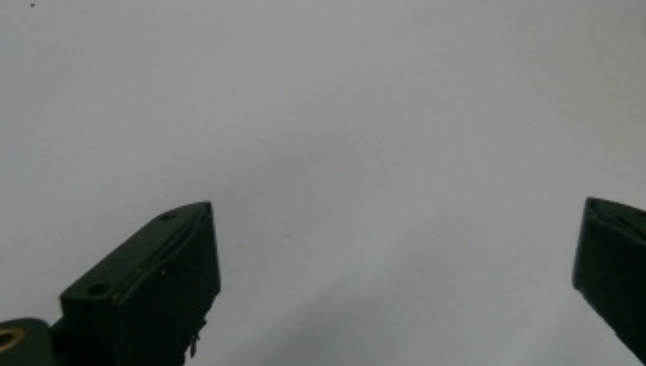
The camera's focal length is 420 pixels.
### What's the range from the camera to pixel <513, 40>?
245 millimetres, roughly.

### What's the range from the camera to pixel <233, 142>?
191 millimetres, roughly.

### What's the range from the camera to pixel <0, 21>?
248 millimetres, roughly.

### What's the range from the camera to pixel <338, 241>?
159 millimetres, roughly.

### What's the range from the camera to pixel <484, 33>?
250 millimetres, roughly.

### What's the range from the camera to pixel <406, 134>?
195 millimetres, roughly.

